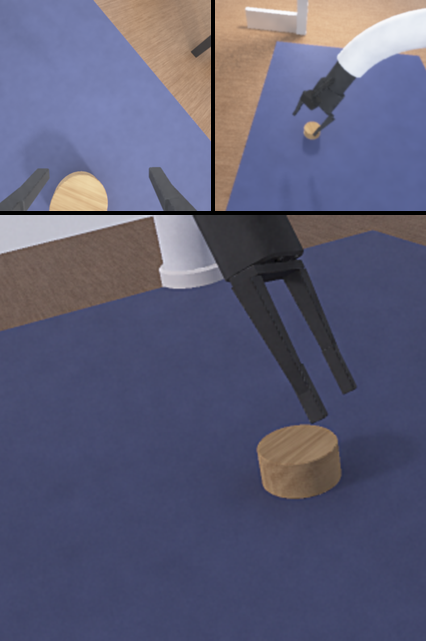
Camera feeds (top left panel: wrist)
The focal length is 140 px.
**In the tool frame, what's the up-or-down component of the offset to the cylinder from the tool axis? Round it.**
Should be 3cm down.

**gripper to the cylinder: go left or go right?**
left

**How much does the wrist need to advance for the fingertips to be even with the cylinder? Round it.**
It's 2cm.

